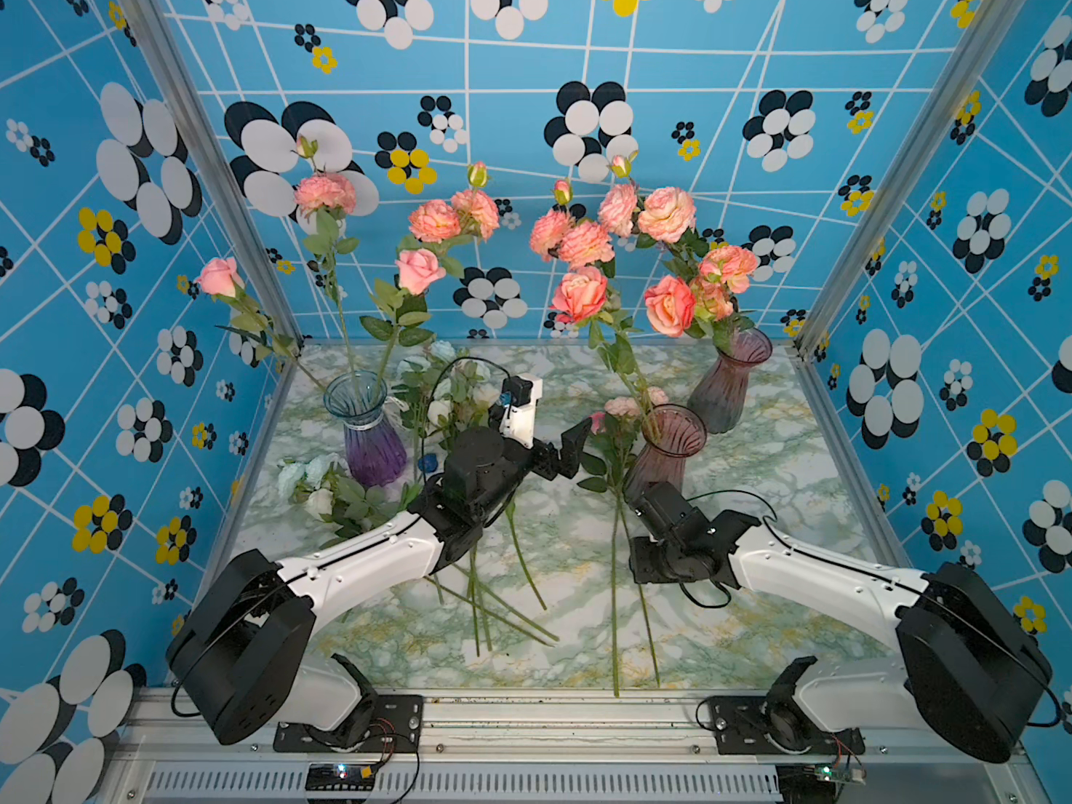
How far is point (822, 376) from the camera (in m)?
1.213
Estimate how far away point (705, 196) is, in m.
0.987
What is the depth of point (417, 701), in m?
0.768
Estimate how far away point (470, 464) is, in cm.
59.3
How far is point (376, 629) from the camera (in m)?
0.839
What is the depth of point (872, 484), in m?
1.046
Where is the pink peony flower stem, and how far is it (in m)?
(668, 212), 0.739 m
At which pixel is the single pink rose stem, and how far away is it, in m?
(670, 301), 0.686 m
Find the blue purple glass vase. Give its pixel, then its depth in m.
(358, 398), 0.906 m
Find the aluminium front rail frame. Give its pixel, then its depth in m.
(478, 749), 0.746 m
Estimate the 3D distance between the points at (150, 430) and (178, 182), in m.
0.405
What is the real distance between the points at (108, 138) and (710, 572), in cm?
95.2
